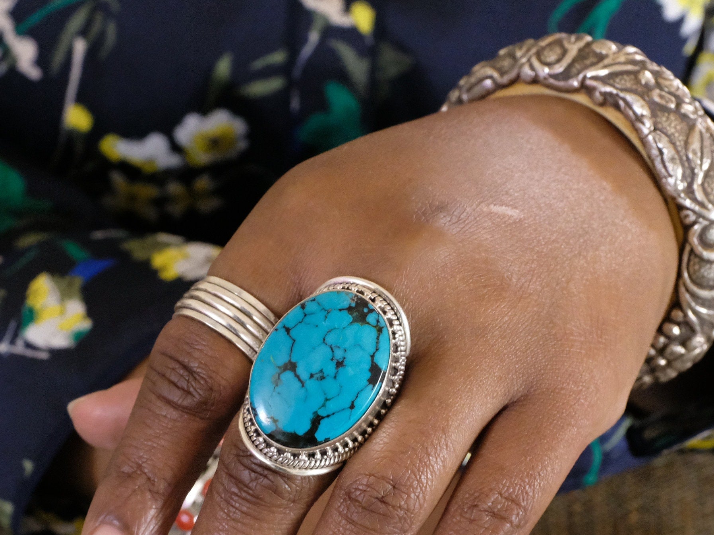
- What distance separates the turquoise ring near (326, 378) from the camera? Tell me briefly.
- 183 millimeters.
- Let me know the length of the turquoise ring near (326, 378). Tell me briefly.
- I'd guess 35 millimeters.
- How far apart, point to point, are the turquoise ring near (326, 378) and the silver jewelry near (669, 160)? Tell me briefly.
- Around 90 millimeters, point to point.
